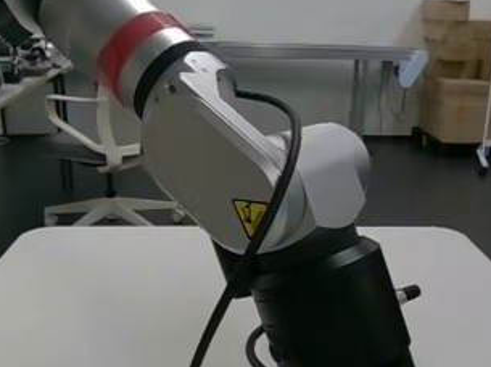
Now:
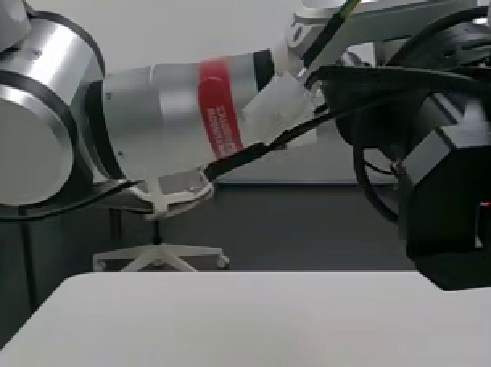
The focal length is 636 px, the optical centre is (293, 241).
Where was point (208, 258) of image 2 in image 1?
[163, 211]
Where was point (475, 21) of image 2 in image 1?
moved
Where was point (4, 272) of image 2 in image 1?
out of view
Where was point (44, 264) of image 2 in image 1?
out of view
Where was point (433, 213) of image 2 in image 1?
moved
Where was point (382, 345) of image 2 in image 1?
hidden
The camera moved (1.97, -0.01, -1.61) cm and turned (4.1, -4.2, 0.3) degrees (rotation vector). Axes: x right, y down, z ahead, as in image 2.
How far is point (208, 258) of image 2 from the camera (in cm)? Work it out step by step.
In image 1: (163, 211)
Lens distortion: small
Corrected for the turn = (163, 211) rotated by (-4.1, 4.2, -0.3) degrees = (211, 257)
Disparity in x = 211 - 208 = 3 px, too small to triangulate
Depth: about 349.8 cm
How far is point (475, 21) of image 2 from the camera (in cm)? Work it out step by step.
In image 1: it moved, so can't triangulate
Depth: about 33.0 cm
